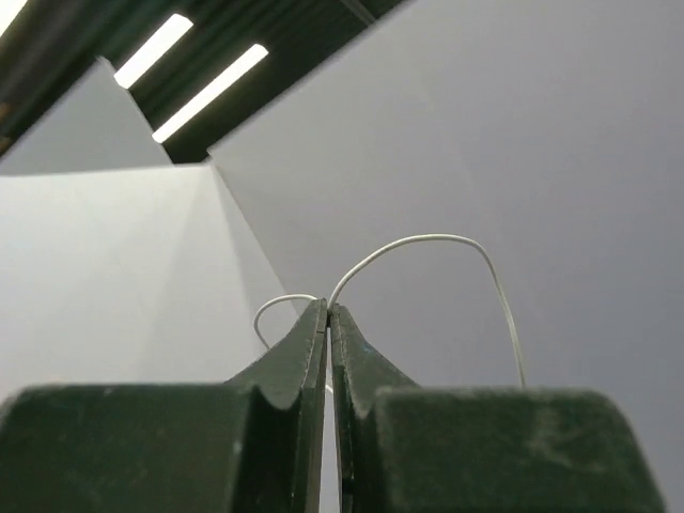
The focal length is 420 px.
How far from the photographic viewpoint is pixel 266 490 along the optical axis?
40 millimetres

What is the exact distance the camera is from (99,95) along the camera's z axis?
0.773 metres

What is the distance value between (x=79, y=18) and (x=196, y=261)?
57.48 inches

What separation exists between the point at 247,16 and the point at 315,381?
9.184 ft

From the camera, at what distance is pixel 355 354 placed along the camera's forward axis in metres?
0.094

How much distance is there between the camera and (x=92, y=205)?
1.779 ft

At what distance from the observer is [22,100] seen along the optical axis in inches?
72.38

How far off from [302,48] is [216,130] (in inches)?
32.03

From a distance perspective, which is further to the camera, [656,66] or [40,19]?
[40,19]

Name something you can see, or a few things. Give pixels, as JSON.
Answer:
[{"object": "white cable", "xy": [429, 237]}]

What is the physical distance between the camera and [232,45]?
2502 millimetres

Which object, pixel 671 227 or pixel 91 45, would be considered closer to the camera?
pixel 671 227

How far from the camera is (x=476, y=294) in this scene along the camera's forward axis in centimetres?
69.3

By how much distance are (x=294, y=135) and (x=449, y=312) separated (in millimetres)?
408

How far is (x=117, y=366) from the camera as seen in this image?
0.471 m

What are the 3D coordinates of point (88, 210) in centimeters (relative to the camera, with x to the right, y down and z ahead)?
(-31.6, -6.5, 53.5)

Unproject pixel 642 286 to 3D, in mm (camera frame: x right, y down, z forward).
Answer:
(454, 39, 607)

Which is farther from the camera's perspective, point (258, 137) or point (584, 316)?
point (258, 137)
